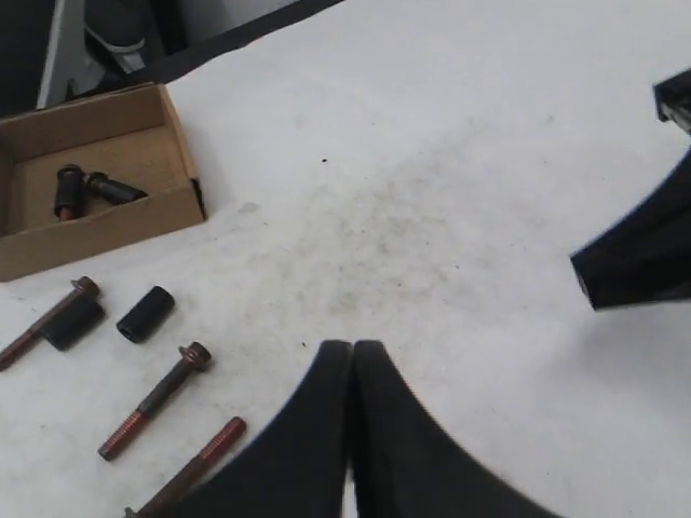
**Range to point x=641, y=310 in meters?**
0.329 m

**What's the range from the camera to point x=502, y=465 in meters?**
0.268 m

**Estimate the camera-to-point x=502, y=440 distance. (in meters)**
0.277 m

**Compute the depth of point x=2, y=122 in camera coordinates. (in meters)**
0.454 m

